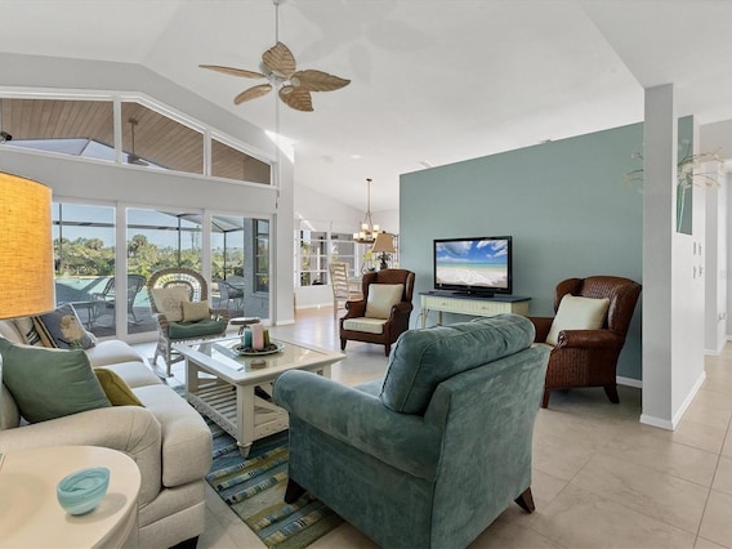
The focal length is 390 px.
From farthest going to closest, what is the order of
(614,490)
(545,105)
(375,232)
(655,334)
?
(375,232) > (545,105) > (655,334) > (614,490)

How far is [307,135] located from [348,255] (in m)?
4.60

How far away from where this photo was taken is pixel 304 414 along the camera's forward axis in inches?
66.2

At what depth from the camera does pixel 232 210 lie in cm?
626

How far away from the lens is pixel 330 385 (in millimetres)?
1688

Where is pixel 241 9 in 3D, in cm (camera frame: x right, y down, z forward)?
(-121, -257, 372)

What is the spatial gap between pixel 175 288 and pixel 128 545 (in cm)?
348

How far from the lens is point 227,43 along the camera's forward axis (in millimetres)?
4285

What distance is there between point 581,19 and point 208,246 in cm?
537

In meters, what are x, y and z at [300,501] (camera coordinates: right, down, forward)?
(-0.32, 1.12, 1.91)

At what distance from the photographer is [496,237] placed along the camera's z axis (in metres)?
4.59

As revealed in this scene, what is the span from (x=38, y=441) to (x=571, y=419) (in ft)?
10.5

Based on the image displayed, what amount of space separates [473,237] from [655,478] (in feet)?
10.4

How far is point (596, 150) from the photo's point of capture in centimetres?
407

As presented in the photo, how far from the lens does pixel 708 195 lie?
4.97m

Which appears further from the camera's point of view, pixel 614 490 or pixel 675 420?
pixel 675 420

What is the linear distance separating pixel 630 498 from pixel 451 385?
4.92ft

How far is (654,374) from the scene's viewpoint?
9.56ft

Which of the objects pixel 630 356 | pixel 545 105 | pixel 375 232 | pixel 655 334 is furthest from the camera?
pixel 375 232

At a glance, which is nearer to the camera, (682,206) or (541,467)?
(541,467)

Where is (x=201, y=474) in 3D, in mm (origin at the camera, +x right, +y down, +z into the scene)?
(-687, 837, 1596)

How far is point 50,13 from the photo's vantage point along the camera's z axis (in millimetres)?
3678

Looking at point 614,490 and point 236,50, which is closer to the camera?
point 614,490
